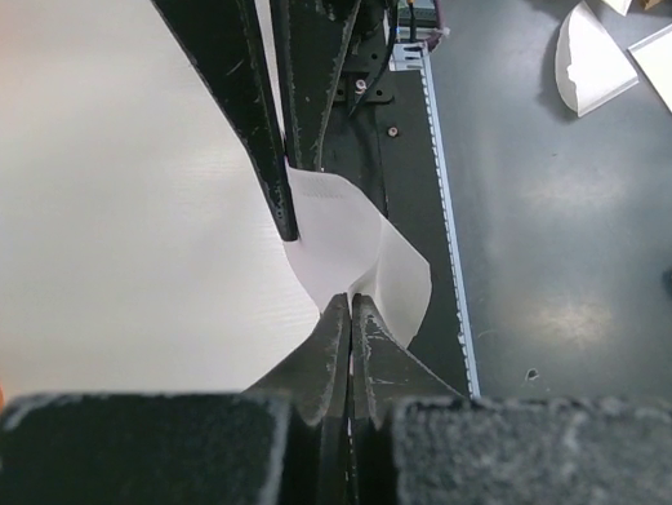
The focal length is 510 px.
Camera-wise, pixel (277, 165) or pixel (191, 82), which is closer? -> Pixel (277, 165)
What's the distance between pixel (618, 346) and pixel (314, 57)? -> 51.4 centimeters
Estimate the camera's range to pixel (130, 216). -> 44.1 centimeters
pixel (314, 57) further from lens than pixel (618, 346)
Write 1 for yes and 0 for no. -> 0
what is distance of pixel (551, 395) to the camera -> 48.3 centimeters
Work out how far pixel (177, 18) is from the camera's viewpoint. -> 10.2 centimeters
